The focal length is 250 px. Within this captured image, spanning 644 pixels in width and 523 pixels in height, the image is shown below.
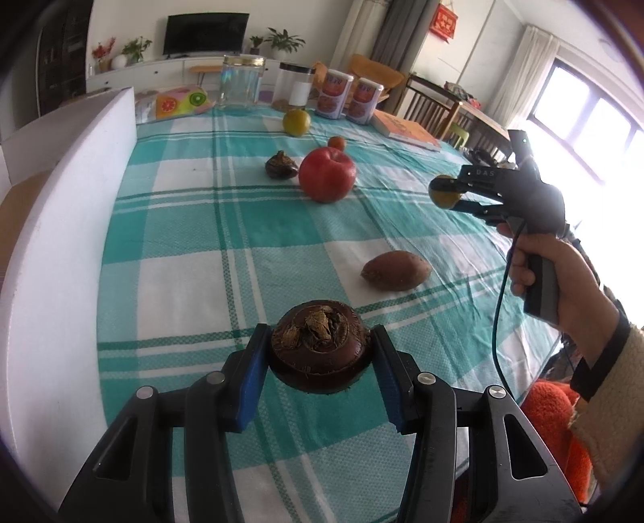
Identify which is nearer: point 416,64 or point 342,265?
point 342,265

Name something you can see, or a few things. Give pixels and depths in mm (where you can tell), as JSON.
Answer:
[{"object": "green-yellow fruit", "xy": [297, 122], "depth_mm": 375}, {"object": "reddish sweet potato", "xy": [397, 270], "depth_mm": 213}, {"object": "red apple", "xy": [327, 174], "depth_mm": 255}, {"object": "dark brown water chestnut", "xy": [320, 348]}, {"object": "checked counter", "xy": [193, 258], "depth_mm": 198}]

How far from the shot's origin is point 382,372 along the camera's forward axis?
0.286 ft

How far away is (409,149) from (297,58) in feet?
8.375

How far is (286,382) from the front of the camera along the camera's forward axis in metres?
0.099

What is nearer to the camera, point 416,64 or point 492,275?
point 492,275

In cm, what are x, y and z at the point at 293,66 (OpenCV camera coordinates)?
(-5.4, -42.8, 40.2)

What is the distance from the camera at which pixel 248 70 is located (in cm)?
36.6

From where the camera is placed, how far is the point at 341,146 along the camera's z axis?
386mm

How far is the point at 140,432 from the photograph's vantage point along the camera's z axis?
0.142 ft

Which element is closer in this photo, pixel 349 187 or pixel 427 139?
pixel 349 187

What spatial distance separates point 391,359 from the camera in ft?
0.278

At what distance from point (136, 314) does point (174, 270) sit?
50 millimetres

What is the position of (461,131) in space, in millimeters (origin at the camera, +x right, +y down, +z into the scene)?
(1336, -1262, 1787)

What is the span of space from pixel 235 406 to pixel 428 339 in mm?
197

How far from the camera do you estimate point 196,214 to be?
229mm

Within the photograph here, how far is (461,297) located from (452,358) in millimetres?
87

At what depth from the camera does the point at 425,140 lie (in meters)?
0.579
